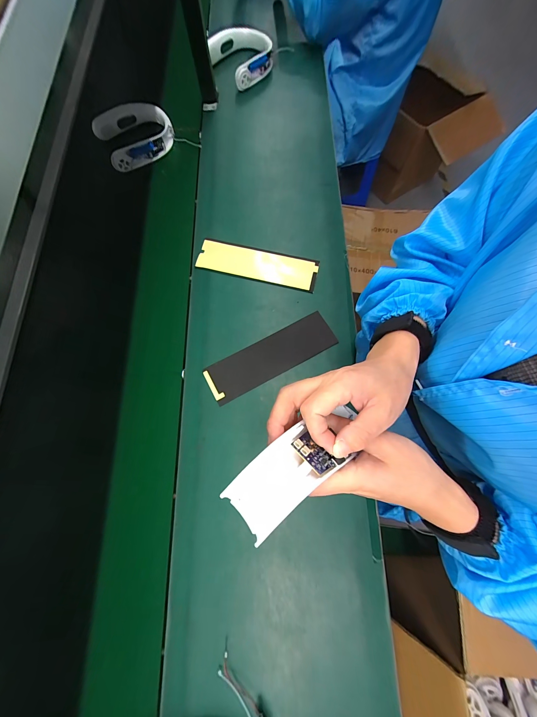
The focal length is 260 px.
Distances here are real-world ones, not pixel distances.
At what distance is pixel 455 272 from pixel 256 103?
0.957 metres

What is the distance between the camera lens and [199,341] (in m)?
0.588

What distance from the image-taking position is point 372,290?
0.321 metres

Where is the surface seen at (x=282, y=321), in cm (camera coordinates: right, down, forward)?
(3.3, -8.8, 60.2)

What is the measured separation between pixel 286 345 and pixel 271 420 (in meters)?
0.375

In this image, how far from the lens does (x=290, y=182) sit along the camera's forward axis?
738 mm

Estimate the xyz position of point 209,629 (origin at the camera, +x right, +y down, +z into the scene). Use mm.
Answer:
(-103, 471, 443)

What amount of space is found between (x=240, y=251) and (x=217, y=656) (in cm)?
81.2

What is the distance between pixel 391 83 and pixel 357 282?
82.3 centimetres

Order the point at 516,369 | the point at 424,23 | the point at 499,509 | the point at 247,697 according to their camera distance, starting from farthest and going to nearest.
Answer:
the point at 424,23 > the point at 247,697 > the point at 499,509 > the point at 516,369

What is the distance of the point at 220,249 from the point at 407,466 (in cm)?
62.4

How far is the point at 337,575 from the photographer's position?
18.25 inches

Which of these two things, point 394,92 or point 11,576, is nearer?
point 11,576

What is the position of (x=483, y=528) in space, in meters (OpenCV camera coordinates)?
(0.172, 0.135, 0.203)

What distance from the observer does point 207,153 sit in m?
0.729

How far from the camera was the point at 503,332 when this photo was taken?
174 mm

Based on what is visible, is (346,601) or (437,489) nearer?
(437,489)

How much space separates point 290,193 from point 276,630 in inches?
38.81

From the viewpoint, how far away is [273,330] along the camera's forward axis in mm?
595

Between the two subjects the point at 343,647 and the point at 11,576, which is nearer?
the point at 343,647

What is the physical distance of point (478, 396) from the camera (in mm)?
193

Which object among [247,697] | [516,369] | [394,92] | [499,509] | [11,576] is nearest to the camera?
[516,369]

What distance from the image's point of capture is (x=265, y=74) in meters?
0.840
